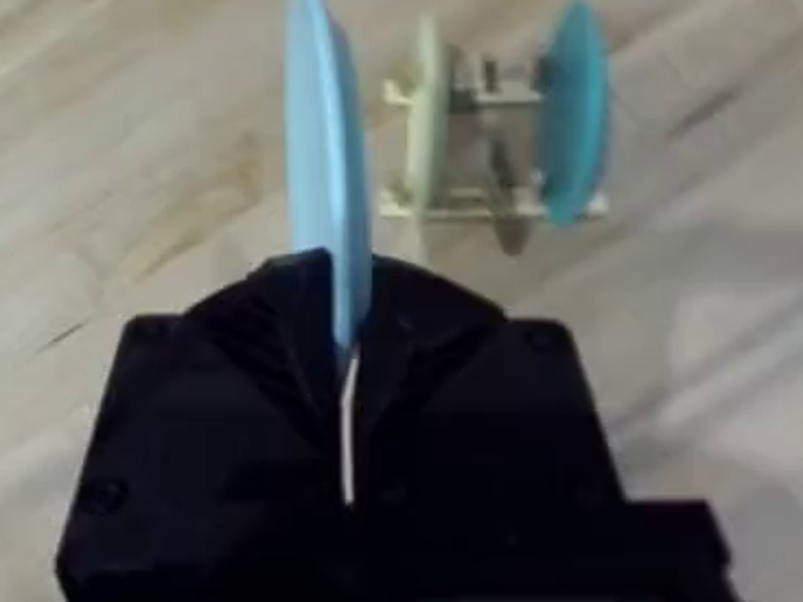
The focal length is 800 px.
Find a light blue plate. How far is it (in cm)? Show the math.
Pixel: (574, 121)
Opposite edges: (567, 223), (582, 2)
Size in pixels = √((582 − 567)² + (223 − 2)²) = 222 px
Real size ≈ 10.5 cm
Depth = focal length × real size ÷ size in pixels = 800 × 10.5 ÷ 222 = 37.8 cm
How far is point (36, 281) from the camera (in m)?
0.518
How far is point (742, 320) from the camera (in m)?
0.431
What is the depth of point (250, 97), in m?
0.514
